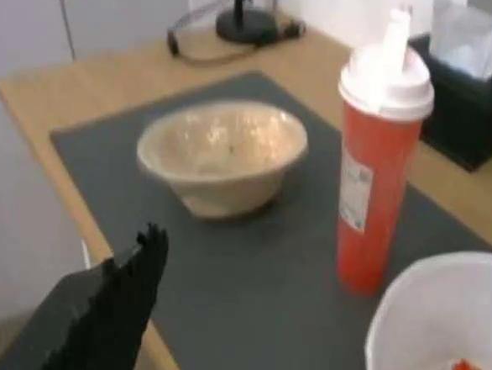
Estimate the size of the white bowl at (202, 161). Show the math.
Physical size ≈ 19.7 cm
Edges: (146, 170), (306, 147)
Apparent size = √((306 - 146)² + (170 - 147)²) = 162 px
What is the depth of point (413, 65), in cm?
37.4
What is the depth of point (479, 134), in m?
0.632
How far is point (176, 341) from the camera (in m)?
0.415
